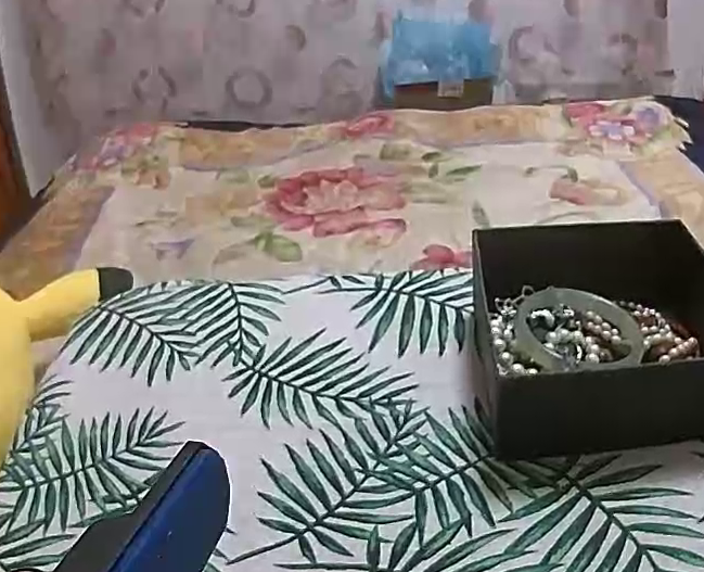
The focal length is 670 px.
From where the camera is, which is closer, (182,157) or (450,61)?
(182,157)

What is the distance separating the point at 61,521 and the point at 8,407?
0.393m

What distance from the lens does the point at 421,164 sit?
4.277ft

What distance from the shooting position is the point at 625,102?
4.784 feet

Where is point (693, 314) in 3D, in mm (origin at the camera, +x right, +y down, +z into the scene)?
(192, 18, 343)

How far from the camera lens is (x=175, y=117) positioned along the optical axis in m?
2.188

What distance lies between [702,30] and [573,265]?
2138 millimetres

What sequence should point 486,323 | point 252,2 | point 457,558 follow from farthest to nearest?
point 252,2 → point 486,323 → point 457,558

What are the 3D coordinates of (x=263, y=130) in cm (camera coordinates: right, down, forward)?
(-21.3, -35.1, 150.6)

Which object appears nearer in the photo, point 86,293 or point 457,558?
point 457,558

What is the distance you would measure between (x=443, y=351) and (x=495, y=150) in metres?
1.030

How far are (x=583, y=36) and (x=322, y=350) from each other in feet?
6.511

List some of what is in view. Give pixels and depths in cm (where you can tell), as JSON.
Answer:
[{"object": "green bangle", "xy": [572, 330]}, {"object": "floral cover", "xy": [380, 198], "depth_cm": 119.7}, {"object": "black open box", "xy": [624, 404], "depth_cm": 27.8}]

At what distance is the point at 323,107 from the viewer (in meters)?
2.175

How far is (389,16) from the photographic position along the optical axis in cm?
203.2

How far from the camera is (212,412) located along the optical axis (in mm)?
357

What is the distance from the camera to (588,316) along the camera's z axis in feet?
1.168

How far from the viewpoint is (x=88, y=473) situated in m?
0.327
